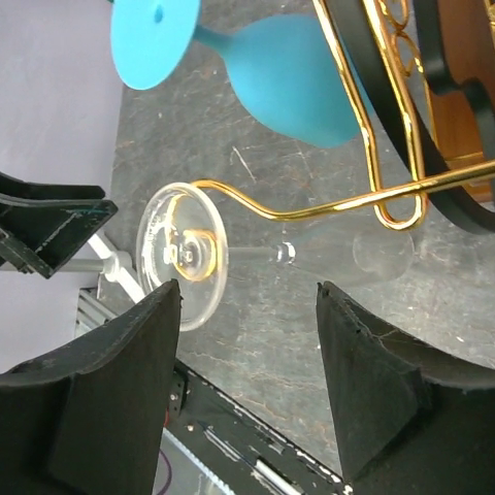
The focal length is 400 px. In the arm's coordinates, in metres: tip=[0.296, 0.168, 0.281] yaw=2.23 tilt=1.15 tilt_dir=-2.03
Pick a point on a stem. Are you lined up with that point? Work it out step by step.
Stem: at (218, 41)
Where the gripper would land, going straight down: (467, 285)
Gap right in the image ≈ -0.064 m
Gap up in the image ≈ 0.143 m
Image right, in the arm's axes = (cos(yaw), sin(yaw)) = (cos(2.23), sin(2.23)) = (-0.612, 0.790)
Image up, in the arm's axes = (-sin(yaw), cos(yaw)) = (-0.790, -0.612)
Move = gap right × image right + gap up × image up = -0.064 × (-0.612, 0.790) + 0.143 × (-0.790, -0.612) = (-0.074, -0.138) m
Goal = tip + move = (0.296, 0.168) + (-0.074, -0.138) = (0.222, 0.030) m
Distance to move = √((-0.074)² + (-0.138)²) = 0.157 m
Lined up (within 0.02 m)? 0.157 ≥ 0.02, so no
